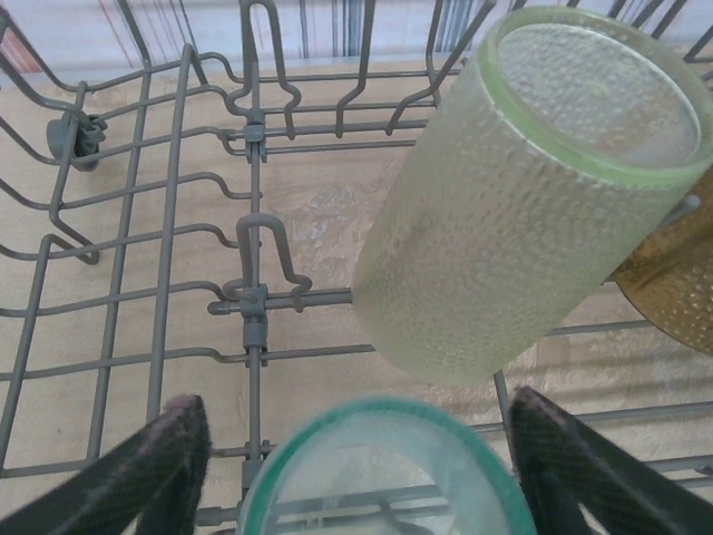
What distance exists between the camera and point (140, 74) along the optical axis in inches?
10.00

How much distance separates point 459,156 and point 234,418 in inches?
6.80

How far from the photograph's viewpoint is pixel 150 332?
23.3 centimetres

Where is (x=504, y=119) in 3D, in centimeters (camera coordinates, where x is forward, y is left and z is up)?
(9.2, -3.2, 3.1)

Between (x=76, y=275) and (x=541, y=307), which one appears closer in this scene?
(x=541, y=307)

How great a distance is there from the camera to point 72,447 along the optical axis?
0.685 ft

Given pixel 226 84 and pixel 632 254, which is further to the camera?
pixel 226 84

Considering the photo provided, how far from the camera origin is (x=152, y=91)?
0.308 metres

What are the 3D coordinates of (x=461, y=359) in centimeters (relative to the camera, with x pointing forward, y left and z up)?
(15.3, -3.9, -3.3)

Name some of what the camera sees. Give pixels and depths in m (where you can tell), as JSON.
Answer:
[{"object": "dish rack", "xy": [255, 299], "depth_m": 0.197}, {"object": "teal cup", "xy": [390, 479]}]

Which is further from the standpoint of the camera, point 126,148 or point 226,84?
point 226,84

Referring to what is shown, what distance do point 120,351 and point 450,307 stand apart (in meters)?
0.183

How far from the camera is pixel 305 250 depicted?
258mm

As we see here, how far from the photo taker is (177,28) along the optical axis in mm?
324

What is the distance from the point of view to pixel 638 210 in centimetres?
9.3

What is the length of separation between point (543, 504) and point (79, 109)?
28.5cm

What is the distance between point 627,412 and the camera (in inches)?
8.45

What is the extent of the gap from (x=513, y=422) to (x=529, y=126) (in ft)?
0.202
